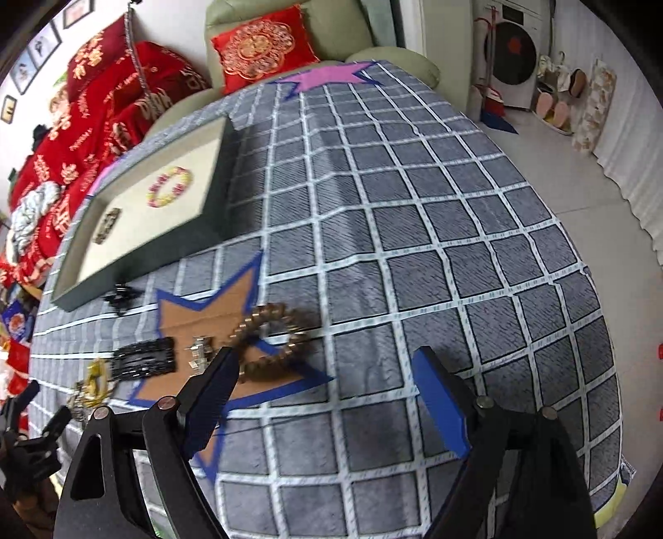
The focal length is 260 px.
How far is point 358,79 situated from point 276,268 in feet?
1.221

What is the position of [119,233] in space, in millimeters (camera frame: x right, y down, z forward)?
(-262, -64, 244)

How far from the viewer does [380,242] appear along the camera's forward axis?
0.537 ft

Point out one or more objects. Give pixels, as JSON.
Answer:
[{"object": "brown beaded bracelet", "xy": [269, 340]}]

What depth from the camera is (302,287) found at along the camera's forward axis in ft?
0.523

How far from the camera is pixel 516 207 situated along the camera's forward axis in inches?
6.13

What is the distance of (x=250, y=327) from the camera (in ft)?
0.476

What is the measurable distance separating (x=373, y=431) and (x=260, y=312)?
0.297 feet

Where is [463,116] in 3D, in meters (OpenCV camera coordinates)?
(0.166, -0.199, 0.222)

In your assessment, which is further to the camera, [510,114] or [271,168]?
[510,114]

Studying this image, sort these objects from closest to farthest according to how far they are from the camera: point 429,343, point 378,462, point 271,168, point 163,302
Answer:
1. point 378,462
2. point 429,343
3. point 163,302
4. point 271,168

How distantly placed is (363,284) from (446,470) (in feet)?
0.391

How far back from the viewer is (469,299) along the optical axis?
0.438 feet

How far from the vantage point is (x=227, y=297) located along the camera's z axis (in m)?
0.168

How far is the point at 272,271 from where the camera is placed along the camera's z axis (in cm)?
17.0

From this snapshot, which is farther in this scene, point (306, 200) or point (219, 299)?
point (306, 200)

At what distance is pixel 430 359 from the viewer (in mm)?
100

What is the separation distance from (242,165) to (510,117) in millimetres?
1832
